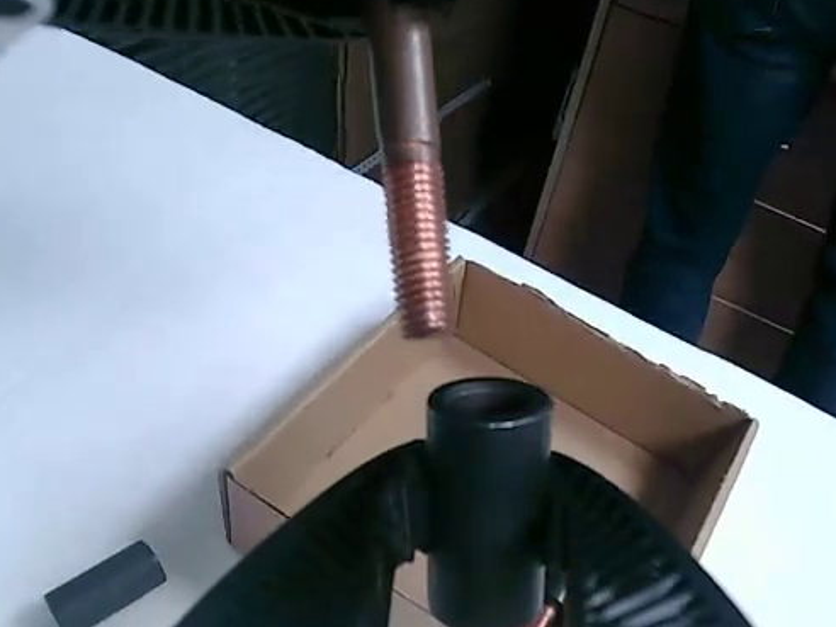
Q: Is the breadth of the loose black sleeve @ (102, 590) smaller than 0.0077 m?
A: no
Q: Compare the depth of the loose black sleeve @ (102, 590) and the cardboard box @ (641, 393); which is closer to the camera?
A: loose black sleeve
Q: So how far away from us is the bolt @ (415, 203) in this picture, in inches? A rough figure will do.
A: 5
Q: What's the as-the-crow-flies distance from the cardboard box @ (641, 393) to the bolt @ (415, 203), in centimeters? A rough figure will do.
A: 25
